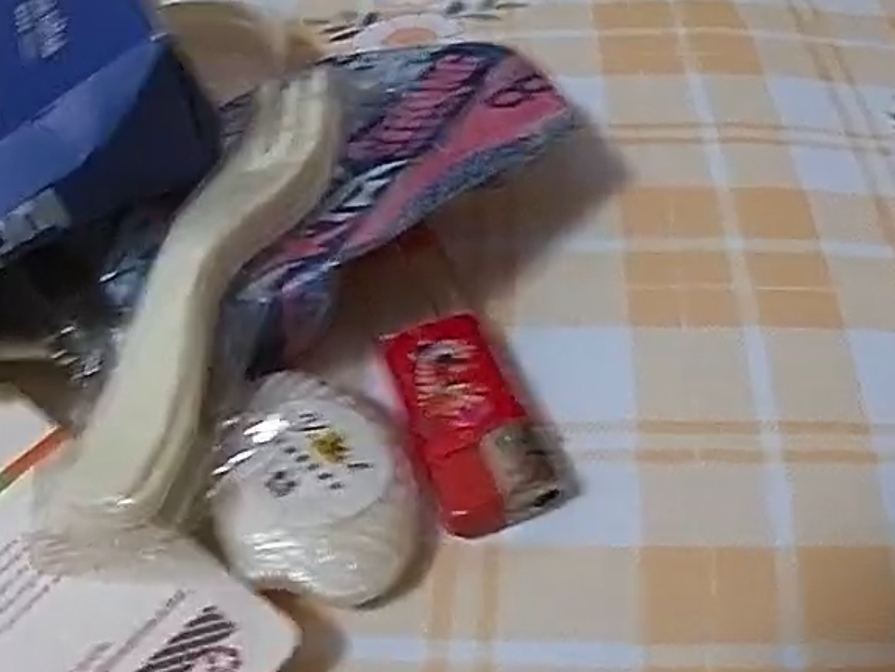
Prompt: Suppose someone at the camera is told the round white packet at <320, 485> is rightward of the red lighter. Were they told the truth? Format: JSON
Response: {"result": "no"}

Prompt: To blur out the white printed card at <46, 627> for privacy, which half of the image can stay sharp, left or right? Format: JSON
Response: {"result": "right"}

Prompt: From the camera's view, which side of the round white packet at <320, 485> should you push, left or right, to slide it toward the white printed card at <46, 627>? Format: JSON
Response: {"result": "right"}

